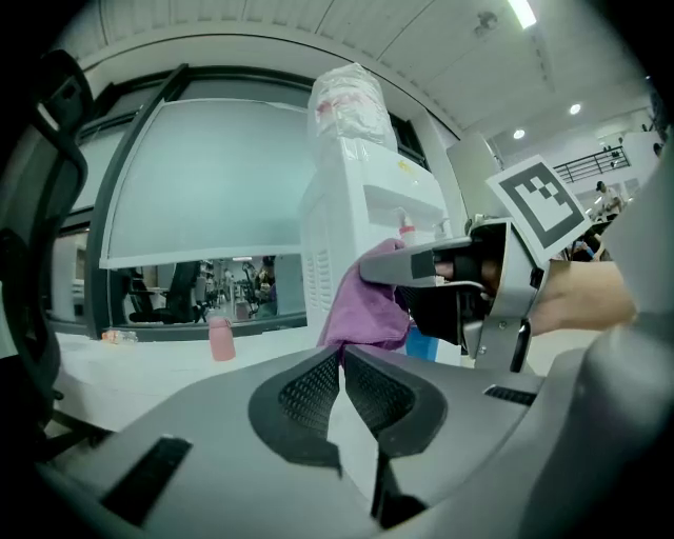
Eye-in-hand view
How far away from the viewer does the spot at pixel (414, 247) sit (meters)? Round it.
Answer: 0.11 meters.
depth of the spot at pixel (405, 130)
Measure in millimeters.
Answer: 1596 millimeters.
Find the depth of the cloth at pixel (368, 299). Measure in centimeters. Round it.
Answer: 14 centimeters.
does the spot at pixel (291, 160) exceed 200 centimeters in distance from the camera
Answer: No.
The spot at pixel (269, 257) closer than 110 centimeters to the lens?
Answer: Yes.
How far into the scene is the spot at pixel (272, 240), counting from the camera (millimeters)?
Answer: 792 millimeters.
